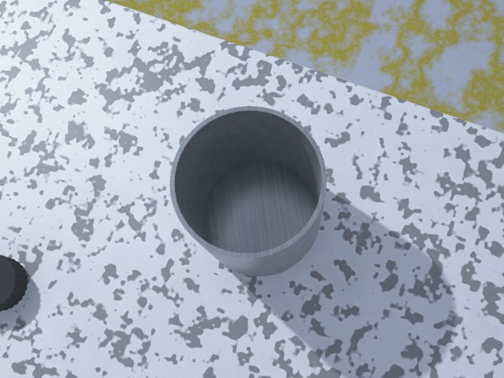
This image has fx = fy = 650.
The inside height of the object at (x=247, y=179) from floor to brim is 0.09 meters.
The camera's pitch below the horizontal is 75°.
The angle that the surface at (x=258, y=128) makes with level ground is 89°.
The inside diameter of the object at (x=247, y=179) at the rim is 0.08 meters.
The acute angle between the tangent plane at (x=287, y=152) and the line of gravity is 1°.
